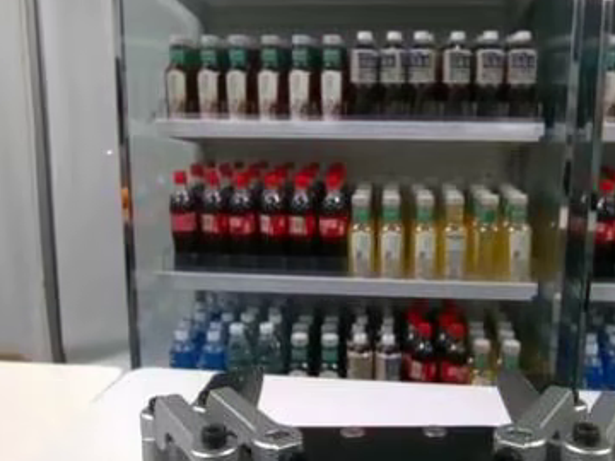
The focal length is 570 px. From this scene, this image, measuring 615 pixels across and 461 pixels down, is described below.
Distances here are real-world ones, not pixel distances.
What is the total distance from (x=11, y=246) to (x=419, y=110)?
5.206ft

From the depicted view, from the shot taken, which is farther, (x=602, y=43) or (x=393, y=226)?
(x=393, y=226)

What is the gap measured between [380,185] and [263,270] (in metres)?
0.38

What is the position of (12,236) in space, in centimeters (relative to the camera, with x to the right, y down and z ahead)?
(-105.1, 2.2, 209.0)

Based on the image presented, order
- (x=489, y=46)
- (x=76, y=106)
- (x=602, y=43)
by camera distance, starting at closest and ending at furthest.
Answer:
1. (x=602, y=43)
2. (x=489, y=46)
3. (x=76, y=106)

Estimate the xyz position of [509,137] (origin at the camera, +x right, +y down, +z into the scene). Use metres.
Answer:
(0.448, -0.205, 1.217)

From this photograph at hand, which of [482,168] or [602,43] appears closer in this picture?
[602,43]

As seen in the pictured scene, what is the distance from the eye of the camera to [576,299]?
114.4cm

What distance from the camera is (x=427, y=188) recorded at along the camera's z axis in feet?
4.69

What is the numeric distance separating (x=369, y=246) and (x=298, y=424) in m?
0.80

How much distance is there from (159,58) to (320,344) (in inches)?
31.15

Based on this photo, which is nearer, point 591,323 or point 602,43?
point 602,43

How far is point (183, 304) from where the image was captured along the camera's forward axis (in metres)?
1.50

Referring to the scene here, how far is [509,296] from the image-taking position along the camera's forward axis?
4.071 feet

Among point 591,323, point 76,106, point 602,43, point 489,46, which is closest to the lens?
point 602,43

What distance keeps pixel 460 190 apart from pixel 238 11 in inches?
30.33

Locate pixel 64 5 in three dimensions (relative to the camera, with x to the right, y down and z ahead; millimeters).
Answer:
(-806, -746, 1938)

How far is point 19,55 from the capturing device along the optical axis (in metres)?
1.99

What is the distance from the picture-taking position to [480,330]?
1.36 metres

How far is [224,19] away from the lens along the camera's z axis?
5.237 feet

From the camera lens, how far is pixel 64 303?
2.09 meters

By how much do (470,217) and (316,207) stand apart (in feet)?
1.19

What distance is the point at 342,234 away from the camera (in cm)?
130.4
